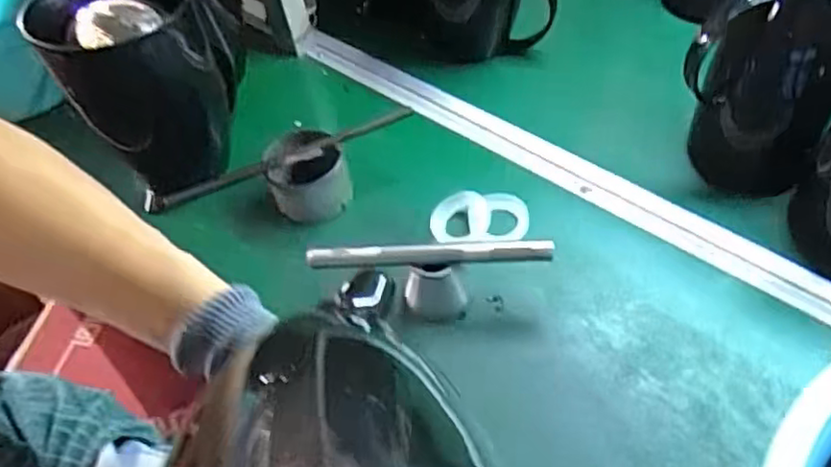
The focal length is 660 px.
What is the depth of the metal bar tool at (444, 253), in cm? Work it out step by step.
Edge pixels: (306, 260), (554, 249)
Physical size across the line of sight ≈ 20.4 cm
Size in pixels = √((554 − 306)² + (260 − 249)²) = 248 px
Distance from the camera = focal length × physical size ÷ size in pixels = 660 × 20.4 ÷ 248 = 54.3 cm
